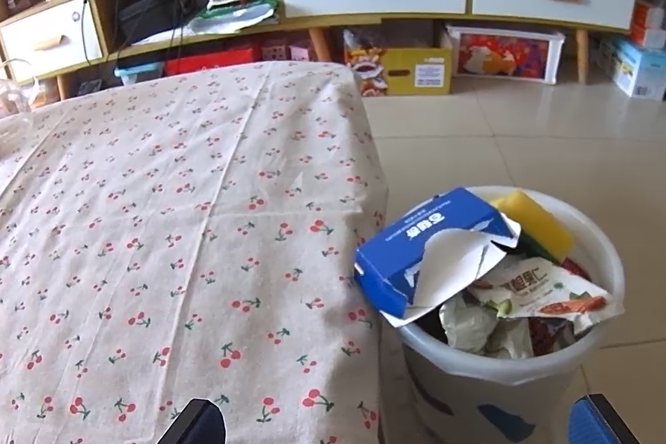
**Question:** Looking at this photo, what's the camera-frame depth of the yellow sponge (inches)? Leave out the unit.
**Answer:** 12.7

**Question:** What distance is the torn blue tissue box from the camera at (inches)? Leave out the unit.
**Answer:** 11.5

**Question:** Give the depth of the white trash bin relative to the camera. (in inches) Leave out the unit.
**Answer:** 12.6

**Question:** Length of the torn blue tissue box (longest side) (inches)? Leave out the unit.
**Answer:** 4.1

